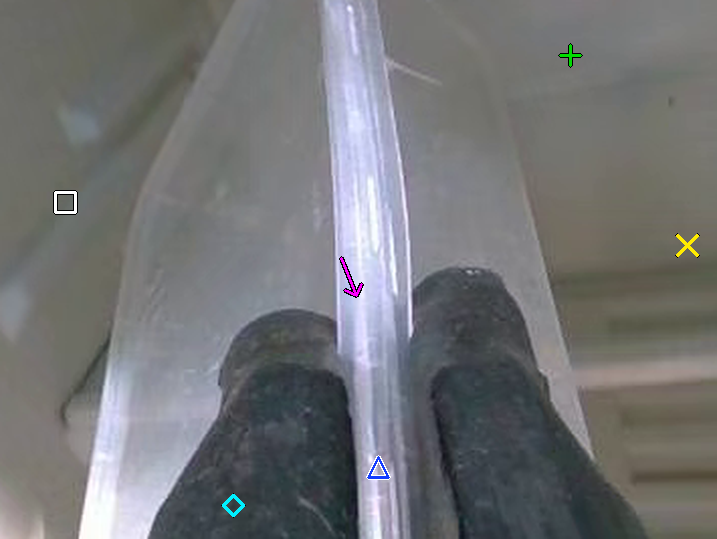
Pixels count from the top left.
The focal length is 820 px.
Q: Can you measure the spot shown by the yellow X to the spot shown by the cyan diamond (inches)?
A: about 19 inches
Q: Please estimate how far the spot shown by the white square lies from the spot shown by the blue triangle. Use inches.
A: about 10 inches
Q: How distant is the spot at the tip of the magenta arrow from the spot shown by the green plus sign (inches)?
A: about 15 inches
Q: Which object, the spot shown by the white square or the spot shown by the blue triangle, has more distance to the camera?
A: the spot shown by the white square
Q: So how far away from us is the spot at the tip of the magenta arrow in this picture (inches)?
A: about 3 inches
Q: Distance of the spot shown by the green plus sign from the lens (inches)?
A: about 17 inches
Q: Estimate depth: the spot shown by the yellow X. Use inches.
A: about 19 inches
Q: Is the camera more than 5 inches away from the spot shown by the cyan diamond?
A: nope
